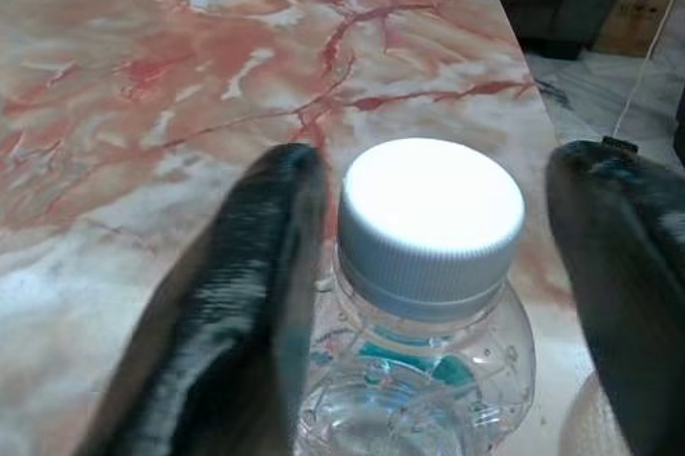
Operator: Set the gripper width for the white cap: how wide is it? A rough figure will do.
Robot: 1 inch.
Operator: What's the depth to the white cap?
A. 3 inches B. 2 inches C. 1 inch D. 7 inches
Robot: A
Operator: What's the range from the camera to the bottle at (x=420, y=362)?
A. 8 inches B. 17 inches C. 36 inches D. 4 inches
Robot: D
